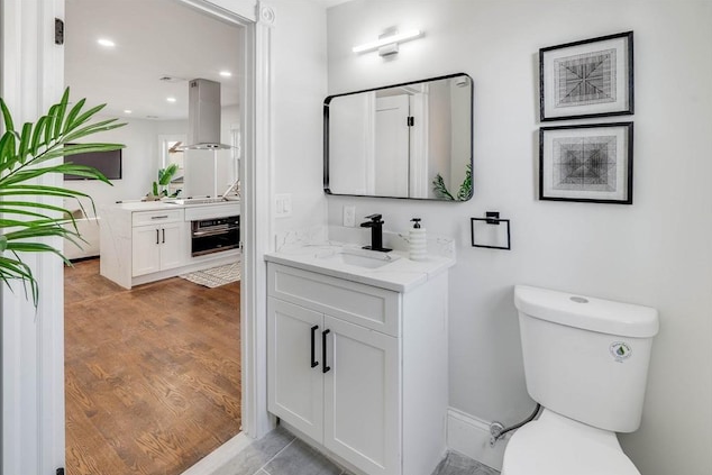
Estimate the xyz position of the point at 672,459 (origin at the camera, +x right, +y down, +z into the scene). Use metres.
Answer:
(1.14, 0.80, 1.36)

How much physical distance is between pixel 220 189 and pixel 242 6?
5.66m

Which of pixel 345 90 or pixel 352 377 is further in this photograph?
pixel 345 90

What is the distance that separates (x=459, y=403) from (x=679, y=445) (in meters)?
0.81

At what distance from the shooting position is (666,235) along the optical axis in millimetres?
1322

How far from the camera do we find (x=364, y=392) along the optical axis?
60.9 inches

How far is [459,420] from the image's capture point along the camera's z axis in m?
1.82

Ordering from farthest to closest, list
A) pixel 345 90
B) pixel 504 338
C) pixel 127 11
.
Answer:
pixel 127 11 → pixel 345 90 → pixel 504 338

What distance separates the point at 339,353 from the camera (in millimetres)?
1620

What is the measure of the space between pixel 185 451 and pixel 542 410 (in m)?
1.63

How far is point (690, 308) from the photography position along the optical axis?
1298mm

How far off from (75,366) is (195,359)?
2.58 feet

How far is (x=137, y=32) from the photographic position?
306cm

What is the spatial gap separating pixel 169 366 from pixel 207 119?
3.18m

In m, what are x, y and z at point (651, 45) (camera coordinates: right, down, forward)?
(1.03, -0.67, 1.31)

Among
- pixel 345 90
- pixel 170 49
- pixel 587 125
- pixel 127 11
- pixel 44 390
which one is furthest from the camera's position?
pixel 170 49

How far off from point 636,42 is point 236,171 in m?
6.49

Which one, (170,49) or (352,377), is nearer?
(352,377)

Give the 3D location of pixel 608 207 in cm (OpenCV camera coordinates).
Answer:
(95, -11, 142)

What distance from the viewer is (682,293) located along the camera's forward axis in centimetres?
131

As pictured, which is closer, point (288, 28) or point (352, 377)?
point (352, 377)

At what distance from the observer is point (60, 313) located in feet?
3.96

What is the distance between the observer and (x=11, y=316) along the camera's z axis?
1097 millimetres
